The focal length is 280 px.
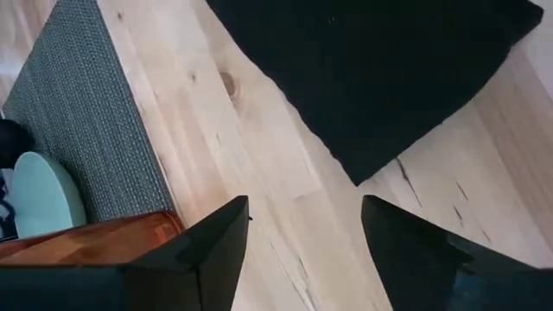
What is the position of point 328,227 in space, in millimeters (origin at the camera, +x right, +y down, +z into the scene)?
(37, 51, 204)

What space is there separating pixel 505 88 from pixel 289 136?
0.430 ft

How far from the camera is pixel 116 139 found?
33.1 cm

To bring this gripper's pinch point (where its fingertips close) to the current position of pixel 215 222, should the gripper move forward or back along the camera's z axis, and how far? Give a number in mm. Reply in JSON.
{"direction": "back", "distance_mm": 30}

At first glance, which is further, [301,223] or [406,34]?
[301,223]

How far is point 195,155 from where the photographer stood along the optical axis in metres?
0.27

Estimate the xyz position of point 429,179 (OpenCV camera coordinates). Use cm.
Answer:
(9.1, 1.3, 16.8)

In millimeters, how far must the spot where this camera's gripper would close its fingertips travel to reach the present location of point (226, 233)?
42

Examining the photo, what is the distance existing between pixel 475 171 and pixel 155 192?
0.29 meters

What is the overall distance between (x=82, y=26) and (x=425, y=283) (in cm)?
43.5

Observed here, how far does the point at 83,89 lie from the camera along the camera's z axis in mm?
357

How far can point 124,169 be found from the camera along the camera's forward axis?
1.080ft

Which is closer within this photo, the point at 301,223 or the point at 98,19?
the point at 301,223

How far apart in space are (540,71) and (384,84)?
2.86 inches

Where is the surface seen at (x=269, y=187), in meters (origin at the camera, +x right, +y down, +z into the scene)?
(-0.007, 0.025, 0.227)

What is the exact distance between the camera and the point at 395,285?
8.2cm

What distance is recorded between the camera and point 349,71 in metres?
0.18

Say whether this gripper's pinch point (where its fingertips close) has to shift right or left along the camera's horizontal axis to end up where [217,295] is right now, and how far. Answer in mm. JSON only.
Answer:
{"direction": "left", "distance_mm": 26}

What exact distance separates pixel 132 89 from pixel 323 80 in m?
0.22

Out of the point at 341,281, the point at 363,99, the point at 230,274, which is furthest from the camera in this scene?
the point at 341,281

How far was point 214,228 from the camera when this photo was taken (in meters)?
0.07

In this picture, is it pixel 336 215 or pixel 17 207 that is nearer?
pixel 336 215

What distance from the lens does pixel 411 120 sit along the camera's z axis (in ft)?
0.55

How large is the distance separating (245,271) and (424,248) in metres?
0.21

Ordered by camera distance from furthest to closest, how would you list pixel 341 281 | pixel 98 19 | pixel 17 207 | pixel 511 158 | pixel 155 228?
pixel 17 207, pixel 98 19, pixel 155 228, pixel 341 281, pixel 511 158

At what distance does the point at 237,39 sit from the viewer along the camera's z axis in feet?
0.74

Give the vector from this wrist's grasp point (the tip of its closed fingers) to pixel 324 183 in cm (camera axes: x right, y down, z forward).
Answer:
(2.3, 0.1, 9.4)
